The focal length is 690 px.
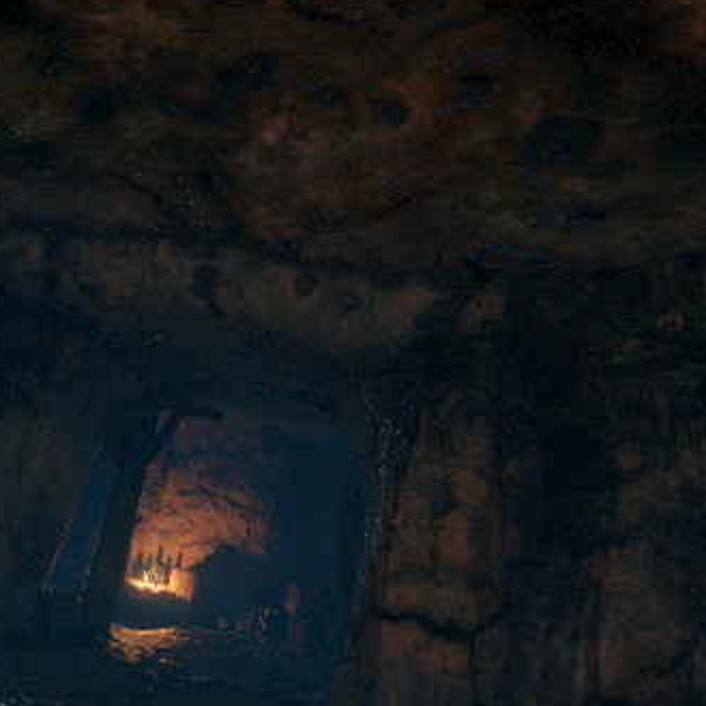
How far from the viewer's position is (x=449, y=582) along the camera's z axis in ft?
22.7

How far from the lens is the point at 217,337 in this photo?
357 inches

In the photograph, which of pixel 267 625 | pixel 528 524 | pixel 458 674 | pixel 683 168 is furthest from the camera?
pixel 267 625

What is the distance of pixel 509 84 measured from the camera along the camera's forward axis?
4.57 m

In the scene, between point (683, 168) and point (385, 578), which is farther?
point (385, 578)

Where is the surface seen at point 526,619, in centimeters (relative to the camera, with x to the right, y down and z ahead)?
(164, 258, 733)

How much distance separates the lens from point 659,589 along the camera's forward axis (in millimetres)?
6896

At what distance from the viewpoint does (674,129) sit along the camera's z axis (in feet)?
15.6

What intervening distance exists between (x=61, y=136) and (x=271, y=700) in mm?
7899

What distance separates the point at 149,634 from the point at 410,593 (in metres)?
8.12

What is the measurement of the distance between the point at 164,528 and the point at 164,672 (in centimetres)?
681

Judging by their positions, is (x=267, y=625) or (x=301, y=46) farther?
(x=267, y=625)

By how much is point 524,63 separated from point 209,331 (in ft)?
18.4

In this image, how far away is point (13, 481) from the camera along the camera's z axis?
9.17 metres

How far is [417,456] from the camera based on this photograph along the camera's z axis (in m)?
7.55

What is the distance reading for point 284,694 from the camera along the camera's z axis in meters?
10.5

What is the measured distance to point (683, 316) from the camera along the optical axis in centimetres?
666

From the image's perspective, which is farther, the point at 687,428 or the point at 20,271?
the point at 20,271

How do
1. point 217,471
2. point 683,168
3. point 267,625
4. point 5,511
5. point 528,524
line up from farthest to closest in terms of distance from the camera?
point 217,471 → point 267,625 → point 5,511 → point 528,524 → point 683,168

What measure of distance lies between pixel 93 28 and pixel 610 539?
21.7 ft

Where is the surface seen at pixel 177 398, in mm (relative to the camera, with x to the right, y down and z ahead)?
(-3284, 791, 12349)

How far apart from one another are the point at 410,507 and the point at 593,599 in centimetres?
184

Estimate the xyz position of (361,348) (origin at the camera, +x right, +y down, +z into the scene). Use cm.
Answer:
(4, -8, 833)
